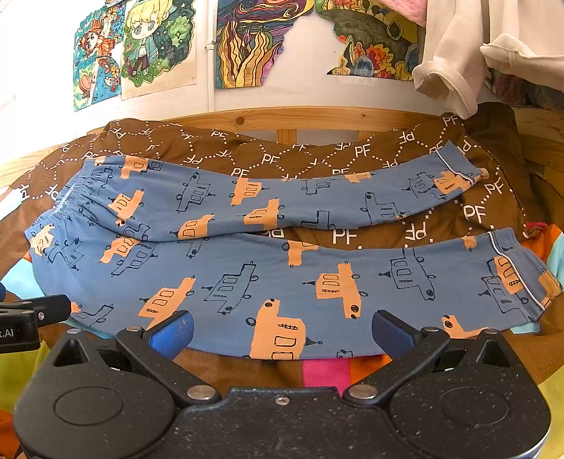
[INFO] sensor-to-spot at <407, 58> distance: 552mm
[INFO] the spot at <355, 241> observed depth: 337mm
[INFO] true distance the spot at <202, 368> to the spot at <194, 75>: 707mm
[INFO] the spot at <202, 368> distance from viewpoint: 186mm
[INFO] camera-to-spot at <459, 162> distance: 354mm
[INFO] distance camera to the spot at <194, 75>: 632mm
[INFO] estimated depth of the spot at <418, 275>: 262mm
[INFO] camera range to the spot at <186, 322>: 116mm
